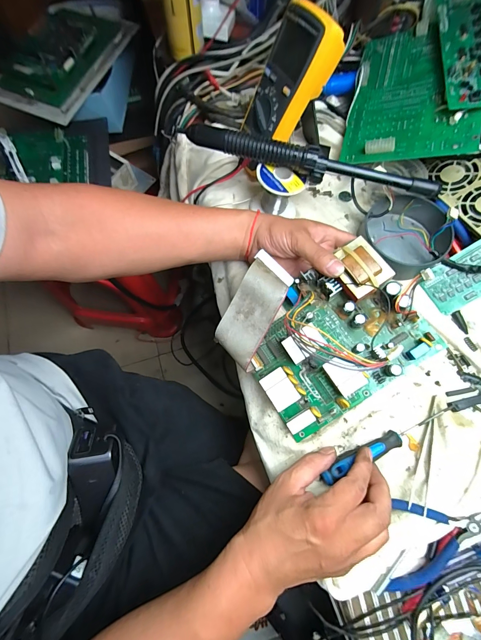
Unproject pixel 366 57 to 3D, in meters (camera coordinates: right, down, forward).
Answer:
(0.189, -0.395, 0.444)

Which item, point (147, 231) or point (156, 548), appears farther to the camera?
point (156, 548)

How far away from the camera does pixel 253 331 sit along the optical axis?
0.325 m

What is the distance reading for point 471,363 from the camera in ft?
1.165

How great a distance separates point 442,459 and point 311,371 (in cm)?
15.6

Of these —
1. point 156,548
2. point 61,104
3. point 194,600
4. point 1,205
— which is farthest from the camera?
point 61,104

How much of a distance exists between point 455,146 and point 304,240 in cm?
22.5

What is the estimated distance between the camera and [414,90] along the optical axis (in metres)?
0.398

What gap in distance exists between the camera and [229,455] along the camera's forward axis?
1.493 feet

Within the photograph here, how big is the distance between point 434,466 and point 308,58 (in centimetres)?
45.6

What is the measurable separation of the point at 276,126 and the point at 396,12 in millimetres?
299

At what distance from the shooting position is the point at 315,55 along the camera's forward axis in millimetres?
320

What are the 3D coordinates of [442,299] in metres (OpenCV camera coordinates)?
(0.259, -0.027, 0.379)

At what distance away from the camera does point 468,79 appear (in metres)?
0.355

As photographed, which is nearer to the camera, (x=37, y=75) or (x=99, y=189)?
(x=99, y=189)

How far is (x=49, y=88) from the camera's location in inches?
23.97

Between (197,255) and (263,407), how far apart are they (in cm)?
19.9

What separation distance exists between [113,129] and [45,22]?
0.224 meters

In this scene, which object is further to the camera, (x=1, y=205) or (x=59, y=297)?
(x=59, y=297)

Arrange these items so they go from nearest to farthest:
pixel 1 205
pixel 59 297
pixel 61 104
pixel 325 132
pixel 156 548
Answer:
pixel 1 205
pixel 156 548
pixel 325 132
pixel 61 104
pixel 59 297

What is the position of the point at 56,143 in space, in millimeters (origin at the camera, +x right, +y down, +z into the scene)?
(-367, -351, 588)

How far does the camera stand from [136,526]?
366mm

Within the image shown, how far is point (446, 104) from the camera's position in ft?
1.206
